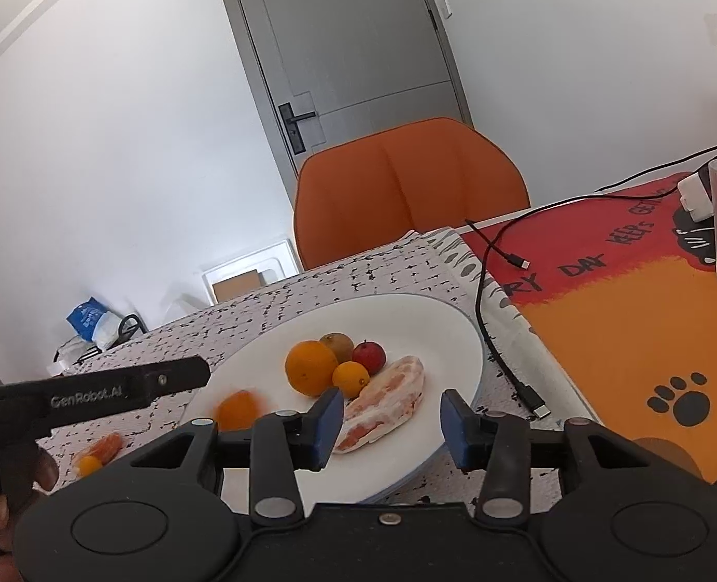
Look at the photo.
the small red fruit located at (370, 357) camera depth: 27 centimetres
additional distance the orange chair located at (410, 185) beyond the orange-red mat located at (638, 325): 56 centimetres
farther object (point (331, 61) | the kiwi located at (338, 344)): Point (331, 61)
the orange-red mat located at (638, 325) distance from the white plate located at (431, 325): 16 centimetres
3D dist point (151, 74) to the kiwi located at (338, 344): 182 centimetres
